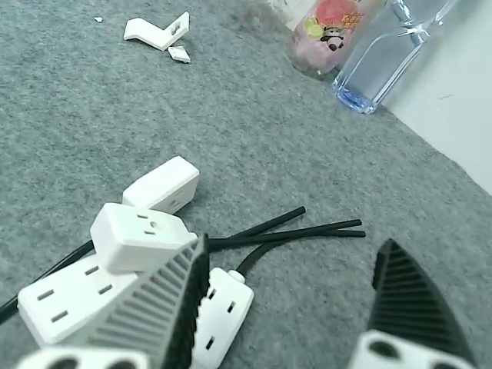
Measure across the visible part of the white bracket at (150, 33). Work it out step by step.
Physical size ≈ 5.2 cm
Edges: (123, 37), (188, 29)
Size in pixels = √((188 - 123)² + (37 - 29)²) = 65 px
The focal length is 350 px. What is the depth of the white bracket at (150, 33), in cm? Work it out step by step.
Distance from the camera = focal length × physical size / size in pixels = 350 × 5.2 / 65 = 28.0 cm
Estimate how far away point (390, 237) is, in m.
0.251
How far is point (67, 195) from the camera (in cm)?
18.2
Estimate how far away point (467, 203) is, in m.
0.310
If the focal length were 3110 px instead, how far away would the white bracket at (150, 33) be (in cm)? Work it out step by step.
Distance from the camera = focal length × physical size / size in pixels = 3110 × 5.2 / 65 = 248.8 cm
